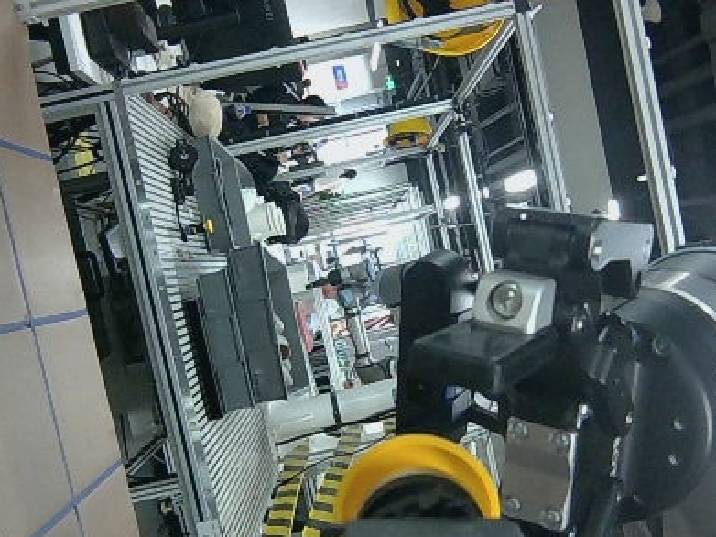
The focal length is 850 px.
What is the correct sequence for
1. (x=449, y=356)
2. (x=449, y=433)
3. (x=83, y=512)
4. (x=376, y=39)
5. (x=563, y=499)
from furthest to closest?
1. (x=376, y=39)
2. (x=83, y=512)
3. (x=449, y=433)
4. (x=563, y=499)
5. (x=449, y=356)

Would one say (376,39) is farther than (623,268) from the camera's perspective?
Yes

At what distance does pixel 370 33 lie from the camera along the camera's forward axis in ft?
6.003

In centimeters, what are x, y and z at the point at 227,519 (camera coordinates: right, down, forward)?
(-32.0, 61.7, 206.4)

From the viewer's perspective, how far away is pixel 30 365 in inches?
42.07

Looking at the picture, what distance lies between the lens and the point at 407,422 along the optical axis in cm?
28.2

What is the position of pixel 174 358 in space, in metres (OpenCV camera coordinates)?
(-0.420, 0.206, 1.943)

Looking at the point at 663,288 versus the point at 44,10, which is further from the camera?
the point at 44,10

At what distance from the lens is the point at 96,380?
1.308 m

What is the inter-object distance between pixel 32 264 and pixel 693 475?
3.439 feet

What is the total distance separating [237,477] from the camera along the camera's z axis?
2335 millimetres

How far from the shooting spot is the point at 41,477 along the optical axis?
1.020 metres

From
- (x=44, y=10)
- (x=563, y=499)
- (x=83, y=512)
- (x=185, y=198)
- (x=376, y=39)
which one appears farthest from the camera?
(x=185, y=198)

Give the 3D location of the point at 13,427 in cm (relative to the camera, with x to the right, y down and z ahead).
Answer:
(-39.7, 18.4, 97.6)

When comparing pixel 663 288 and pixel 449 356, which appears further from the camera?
pixel 663 288

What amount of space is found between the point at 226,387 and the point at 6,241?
1.191m

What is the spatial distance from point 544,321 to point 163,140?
2.216 m

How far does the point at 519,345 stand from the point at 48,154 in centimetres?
126.3

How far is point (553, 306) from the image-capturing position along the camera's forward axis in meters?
0.211

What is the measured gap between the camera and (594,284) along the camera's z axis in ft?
0.744

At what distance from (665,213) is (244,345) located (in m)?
1.224

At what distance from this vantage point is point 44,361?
112.1cm

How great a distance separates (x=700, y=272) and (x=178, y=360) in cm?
172.0
